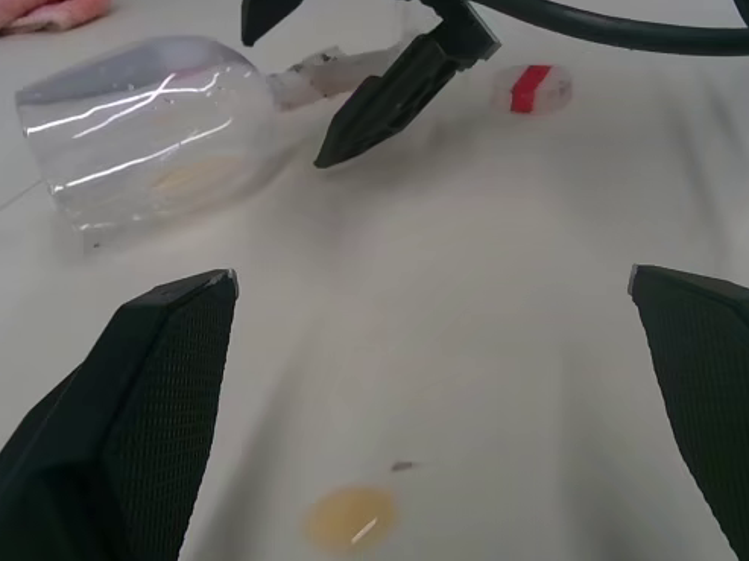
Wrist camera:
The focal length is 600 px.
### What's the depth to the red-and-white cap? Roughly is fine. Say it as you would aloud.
Thirty centimetres.

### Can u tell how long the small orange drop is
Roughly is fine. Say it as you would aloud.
Two centimetres.

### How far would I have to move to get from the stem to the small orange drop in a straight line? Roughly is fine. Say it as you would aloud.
Twenty-two centimetres.

